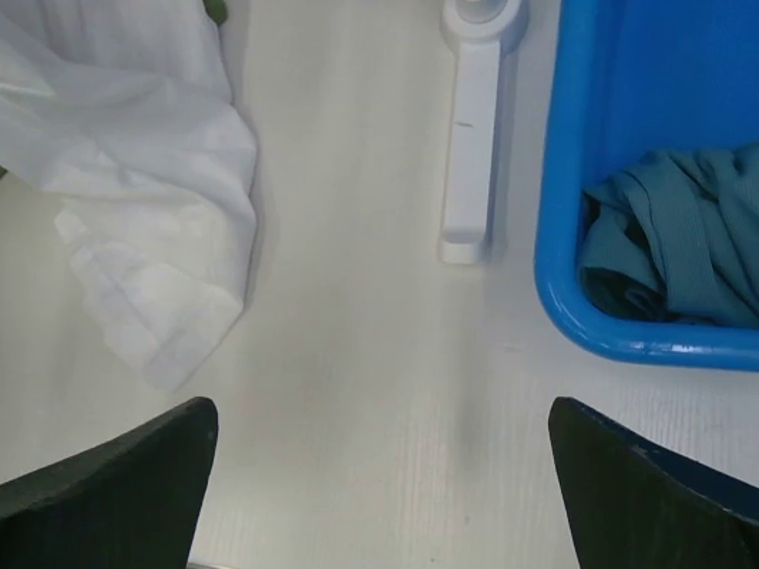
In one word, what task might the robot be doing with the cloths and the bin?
Tidying

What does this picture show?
Two dark gripper fingers reach over a pale surface with a crumpled white cloth on the left, a white bar-shaped object at the top, and a blue bin holding a teal cloth on the right.

Does the spot at (470,129) sit on the left-hand side of the gripper in this picture?
No.

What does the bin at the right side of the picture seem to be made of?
It seems to be made of smooth, glossy plastic.

